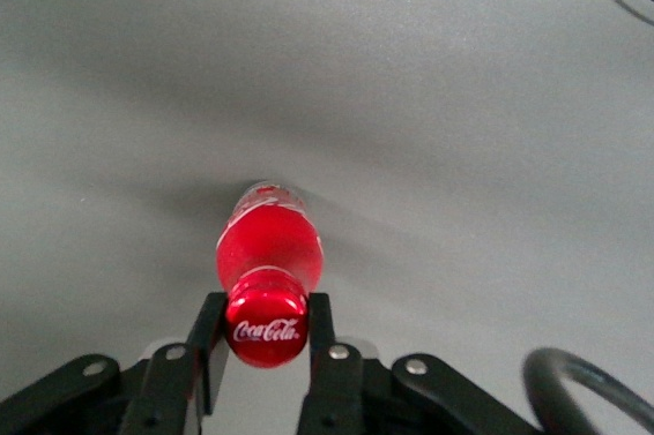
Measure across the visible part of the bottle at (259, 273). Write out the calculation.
Actual size ≈ 4.1 cm
Edge pixels: (218, 265), (316, 285)
Size in the image = √((316 − 218)² + (285 − 265)²) = 100 px
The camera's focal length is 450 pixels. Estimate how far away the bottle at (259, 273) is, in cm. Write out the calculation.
Depth = focal length × actual size / size in the image = 450 × 4.1 / 100 = 18.4 cm
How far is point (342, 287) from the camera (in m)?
0.327
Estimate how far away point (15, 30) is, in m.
0.307
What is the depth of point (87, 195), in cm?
31.8
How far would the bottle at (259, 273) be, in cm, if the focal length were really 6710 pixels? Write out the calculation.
Depth = focal length × actual size / size in the image = 6710 × 4.1 / 100 = 275.1 cm
